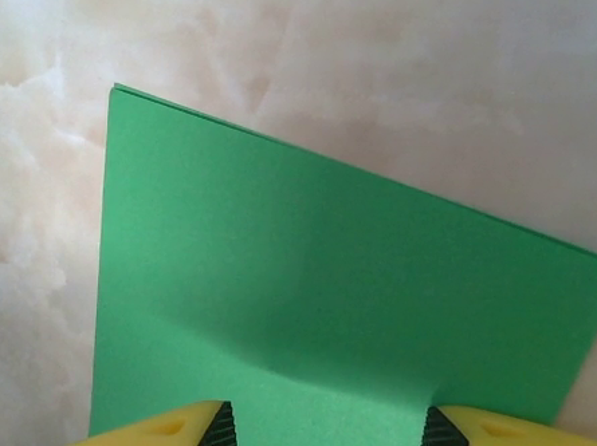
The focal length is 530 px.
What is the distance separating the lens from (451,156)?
0.254 ft

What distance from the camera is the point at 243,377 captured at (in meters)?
0.109

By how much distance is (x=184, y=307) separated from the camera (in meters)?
0.112

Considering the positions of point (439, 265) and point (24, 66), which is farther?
point (24, 66)

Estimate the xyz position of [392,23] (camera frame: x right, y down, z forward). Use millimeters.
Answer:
(14, -29, 77)

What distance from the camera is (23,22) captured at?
0.113 metres

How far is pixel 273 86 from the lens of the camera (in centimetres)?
8.9

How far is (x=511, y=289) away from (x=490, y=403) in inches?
0.81

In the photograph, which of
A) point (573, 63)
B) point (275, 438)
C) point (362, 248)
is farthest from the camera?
point (275, 438)

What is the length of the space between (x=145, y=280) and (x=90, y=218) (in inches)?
0.74

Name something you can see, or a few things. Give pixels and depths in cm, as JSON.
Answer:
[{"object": "paper", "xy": [345, 273], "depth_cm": 9.1}]

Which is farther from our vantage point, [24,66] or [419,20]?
[24,66]

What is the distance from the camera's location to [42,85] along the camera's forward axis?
115mm

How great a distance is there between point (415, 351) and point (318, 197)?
31 mm

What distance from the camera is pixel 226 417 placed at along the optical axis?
9.0cm

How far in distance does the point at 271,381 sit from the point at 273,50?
6.3 centimetres

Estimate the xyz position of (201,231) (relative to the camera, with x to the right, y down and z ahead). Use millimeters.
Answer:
(-19, 2, 104)

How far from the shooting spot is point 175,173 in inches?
4.08
